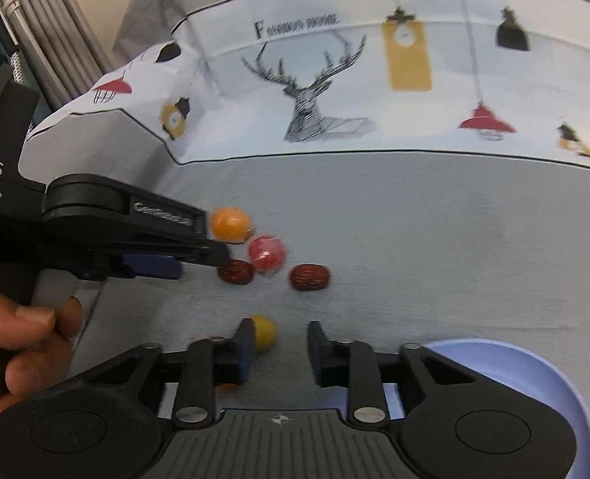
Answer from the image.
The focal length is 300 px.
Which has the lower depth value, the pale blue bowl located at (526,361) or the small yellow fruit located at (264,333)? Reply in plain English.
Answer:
It looks like the pale blue bowl is nearer.
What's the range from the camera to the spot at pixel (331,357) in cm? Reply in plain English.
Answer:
9.9 cm or so.
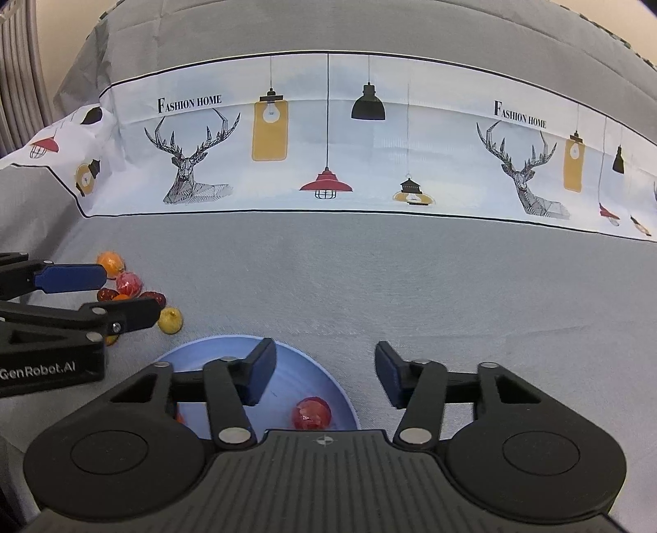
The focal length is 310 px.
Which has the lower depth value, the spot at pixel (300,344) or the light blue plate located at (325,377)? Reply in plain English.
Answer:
It looks like the light blue plate located at (325,377) is nearer.
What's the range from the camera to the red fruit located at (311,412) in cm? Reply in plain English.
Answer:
20.4 cm or so.
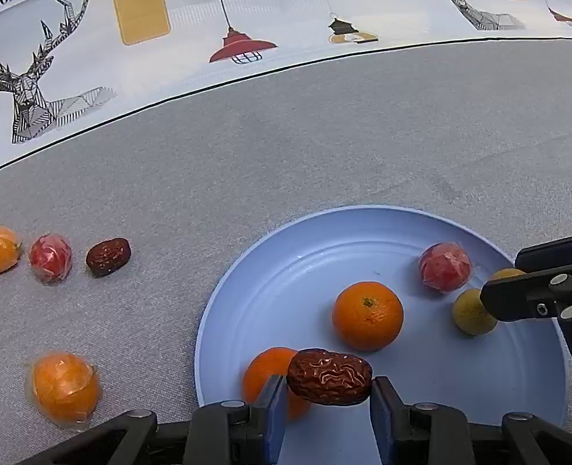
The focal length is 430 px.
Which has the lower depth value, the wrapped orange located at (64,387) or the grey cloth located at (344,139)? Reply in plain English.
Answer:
It looks like the wrapped orange is nearer.
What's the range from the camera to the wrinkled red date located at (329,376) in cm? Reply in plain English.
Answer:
14.5 cm or so.
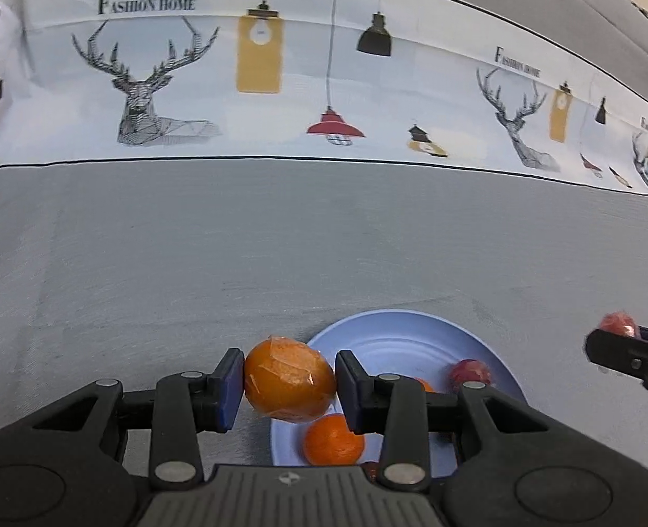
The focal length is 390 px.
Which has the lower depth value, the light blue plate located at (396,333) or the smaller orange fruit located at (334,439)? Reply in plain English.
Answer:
It looks like the smaller orange fruit is nearer.
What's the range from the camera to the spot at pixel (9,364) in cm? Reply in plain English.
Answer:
20.2 cm or so.
